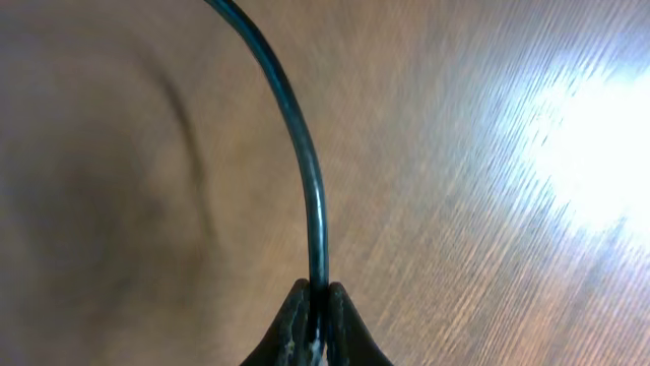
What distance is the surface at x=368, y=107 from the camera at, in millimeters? I'd estimate 183 millimeters.
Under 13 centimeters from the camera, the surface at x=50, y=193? no
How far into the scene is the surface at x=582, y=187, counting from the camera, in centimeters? The camera is 17.6 centimeters from the surface at x=582, y=187.
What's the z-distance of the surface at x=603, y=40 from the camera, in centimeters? Roughly 16.9 centimeters from the viewpoint.
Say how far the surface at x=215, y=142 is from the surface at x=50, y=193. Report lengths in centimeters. It's about 11.4 centimeters.
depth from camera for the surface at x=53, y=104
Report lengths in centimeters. Depth: 20.0 centimeters.
